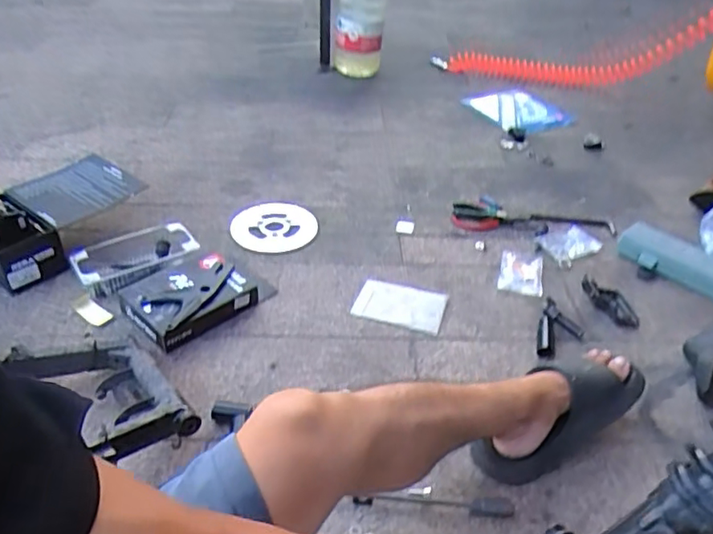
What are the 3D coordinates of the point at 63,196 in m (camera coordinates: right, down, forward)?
(-0.534, -0.129, 1.078)

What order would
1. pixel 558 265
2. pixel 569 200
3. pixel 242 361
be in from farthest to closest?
pixel 569 200 > pixel 558 265 > pixel 242 361

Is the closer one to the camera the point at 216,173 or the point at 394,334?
the point at 394,334

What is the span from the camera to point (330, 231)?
46.83 inches

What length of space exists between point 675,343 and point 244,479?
0.778 metres

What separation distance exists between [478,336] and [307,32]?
1888 millimetres

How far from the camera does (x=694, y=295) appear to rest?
1.056m

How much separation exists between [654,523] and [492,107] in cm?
167.9

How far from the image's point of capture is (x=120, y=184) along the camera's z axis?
1069 millimetres

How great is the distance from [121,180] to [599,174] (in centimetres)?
113.8

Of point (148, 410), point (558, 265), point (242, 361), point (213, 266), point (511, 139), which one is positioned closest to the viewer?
point (148, 410)

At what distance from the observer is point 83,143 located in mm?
1343

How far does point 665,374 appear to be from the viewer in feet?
3.006

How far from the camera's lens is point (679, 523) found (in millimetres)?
307

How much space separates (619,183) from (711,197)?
255mm

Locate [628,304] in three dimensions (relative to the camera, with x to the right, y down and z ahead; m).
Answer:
(0.476, 0.065, 1.033)

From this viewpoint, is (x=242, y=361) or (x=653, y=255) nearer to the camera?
(x=242, y=361)

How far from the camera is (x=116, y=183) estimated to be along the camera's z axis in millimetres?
1072

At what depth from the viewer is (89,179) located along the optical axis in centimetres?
108.8

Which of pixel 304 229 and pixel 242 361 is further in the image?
pixel 304 229

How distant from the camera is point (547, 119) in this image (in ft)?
5.552

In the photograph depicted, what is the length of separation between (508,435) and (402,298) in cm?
33.2

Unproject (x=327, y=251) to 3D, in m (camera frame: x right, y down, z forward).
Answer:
(-0.056, -0.030, 1.131)
